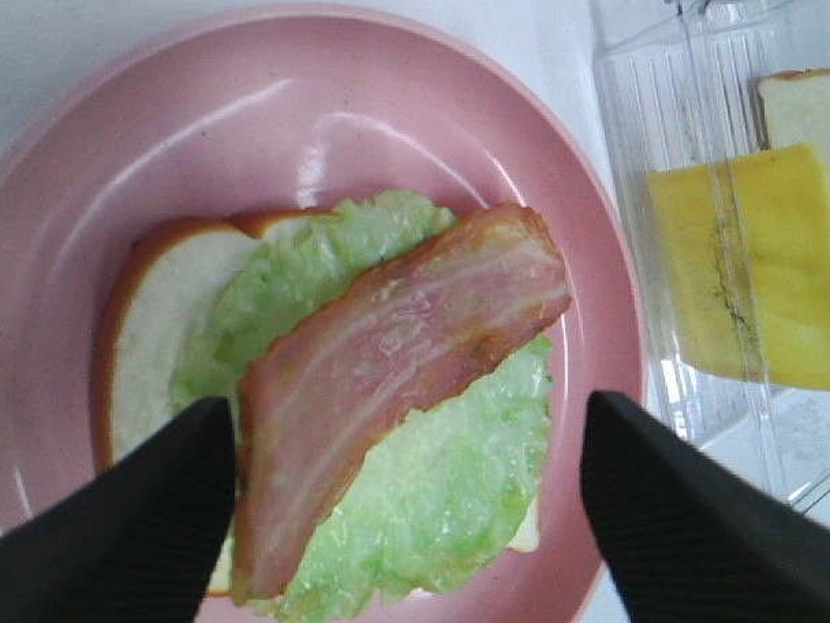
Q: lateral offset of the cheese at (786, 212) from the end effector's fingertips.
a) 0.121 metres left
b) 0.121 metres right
b)

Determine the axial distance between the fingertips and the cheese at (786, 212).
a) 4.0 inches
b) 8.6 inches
a)

